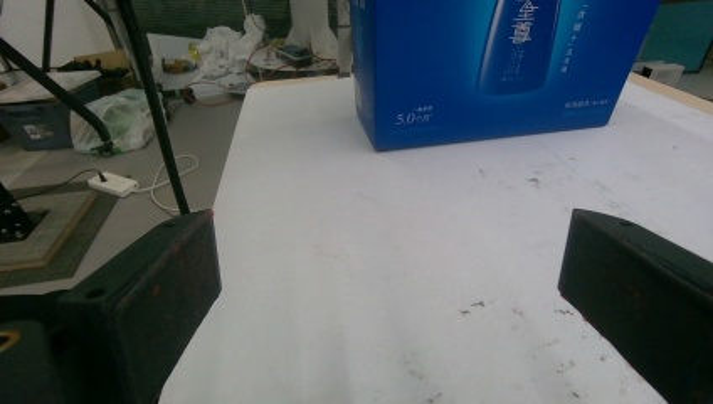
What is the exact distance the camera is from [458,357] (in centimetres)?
17.4

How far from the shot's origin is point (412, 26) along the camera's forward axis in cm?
28.3

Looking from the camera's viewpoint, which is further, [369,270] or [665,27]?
[665,27]

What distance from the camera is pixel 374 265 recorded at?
22.7 centimetres

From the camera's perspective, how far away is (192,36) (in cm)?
232.6

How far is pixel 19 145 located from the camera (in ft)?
6.980

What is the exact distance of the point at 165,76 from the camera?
233.4 centimetres

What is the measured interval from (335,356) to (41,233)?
1717mm

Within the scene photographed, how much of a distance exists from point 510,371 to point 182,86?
2.590 meters

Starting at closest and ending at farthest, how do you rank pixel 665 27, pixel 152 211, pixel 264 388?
pixel 264 388 → pixel 152 211 → pixel 665 27

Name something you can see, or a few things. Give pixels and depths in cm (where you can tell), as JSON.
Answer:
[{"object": "sheet", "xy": [379, 234], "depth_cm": 25.0}, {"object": "box", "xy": [495, 68]}]

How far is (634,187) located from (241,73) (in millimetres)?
2308

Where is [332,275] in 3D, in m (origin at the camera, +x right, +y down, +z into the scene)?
(-0.015, 0.045, 0.223)

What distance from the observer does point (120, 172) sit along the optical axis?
1742 millimetres

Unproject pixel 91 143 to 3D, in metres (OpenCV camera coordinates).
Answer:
(-1.405, -0.306, 1.929)

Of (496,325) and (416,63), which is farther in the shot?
(416,63)

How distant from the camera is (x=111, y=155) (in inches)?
75.36

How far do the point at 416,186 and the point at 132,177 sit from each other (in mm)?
1779
